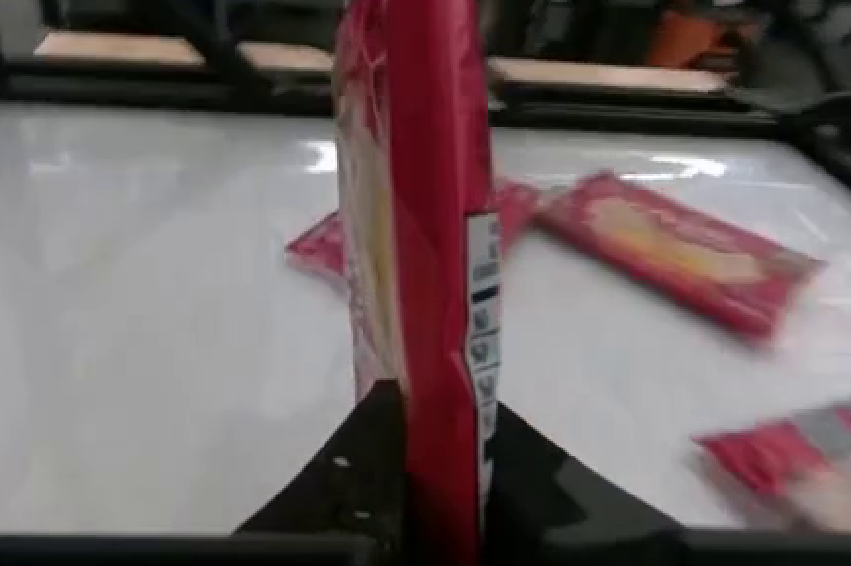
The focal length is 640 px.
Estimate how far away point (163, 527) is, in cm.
24.6
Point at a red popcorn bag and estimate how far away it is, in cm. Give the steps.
Location: (724, 271)
Edge pixels: (566, 192), (789, 303)
Size in the image = √((789 − 566)² + (303 − 192)²) = 249 px
Actual size ≈ 15.3 cm
Distance from the camera = focal length × actual size ÷ size in the image = 640 × 15.3 ÷ 249 = 39.3 cm
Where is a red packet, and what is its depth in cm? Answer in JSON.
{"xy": [314, 251], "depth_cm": 37.9}
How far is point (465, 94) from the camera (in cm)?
6.9
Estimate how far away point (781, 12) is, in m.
2.768
